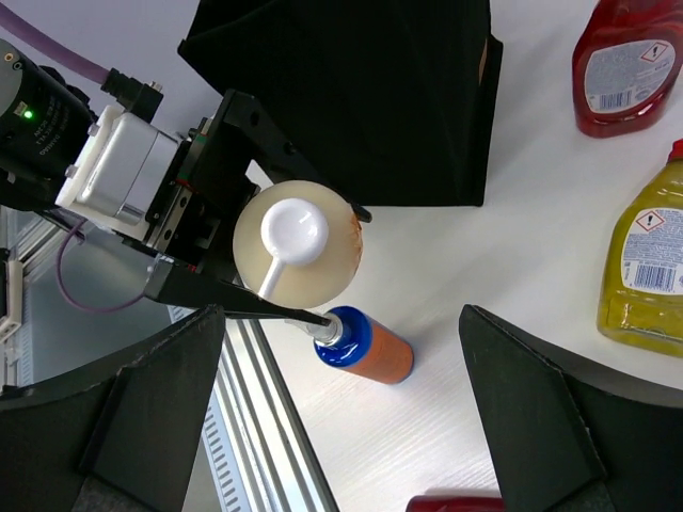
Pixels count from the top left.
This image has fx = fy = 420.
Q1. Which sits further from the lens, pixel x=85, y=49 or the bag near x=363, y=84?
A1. Pixel x=85, y=49.

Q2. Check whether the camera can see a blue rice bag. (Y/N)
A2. N.

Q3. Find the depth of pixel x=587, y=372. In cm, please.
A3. 8.5 cm.

